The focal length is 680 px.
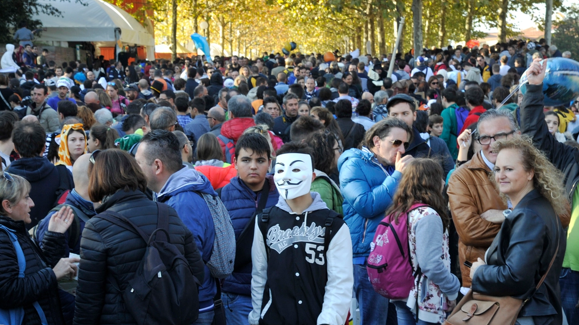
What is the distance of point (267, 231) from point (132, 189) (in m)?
0.80

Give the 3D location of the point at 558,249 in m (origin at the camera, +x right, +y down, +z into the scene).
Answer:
(1.35, 0.44, 3.42)

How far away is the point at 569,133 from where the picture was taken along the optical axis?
30.0 ft

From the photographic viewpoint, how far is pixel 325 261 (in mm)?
3646

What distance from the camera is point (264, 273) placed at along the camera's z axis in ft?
12.3

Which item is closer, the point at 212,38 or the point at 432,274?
the point at 432,274

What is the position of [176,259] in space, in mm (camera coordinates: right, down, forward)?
(-547, 469, 3283)

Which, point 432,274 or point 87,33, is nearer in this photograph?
point 432,274

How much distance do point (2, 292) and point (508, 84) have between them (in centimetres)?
891

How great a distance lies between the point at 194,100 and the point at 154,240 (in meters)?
6.21

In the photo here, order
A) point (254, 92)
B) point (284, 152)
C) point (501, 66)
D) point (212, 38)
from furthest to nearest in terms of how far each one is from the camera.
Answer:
point (212, 38)
point (501, 66)
point (254, 92)
point (284, 152)

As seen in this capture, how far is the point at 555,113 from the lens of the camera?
8082mm

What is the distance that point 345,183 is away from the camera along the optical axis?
473 cm

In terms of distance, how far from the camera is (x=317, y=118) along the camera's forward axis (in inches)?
267

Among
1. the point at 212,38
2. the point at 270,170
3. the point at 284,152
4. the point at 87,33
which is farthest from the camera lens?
the point at 212,38

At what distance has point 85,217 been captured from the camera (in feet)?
14.1

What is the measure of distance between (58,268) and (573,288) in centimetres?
327

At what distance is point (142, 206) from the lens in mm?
3311

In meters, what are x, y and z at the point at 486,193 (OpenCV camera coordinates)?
(1.16, 0.19, 3.99)

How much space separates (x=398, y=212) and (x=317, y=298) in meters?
0.89

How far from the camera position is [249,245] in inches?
168

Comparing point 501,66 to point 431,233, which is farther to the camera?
point 501,66

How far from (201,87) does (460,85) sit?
7.80 m
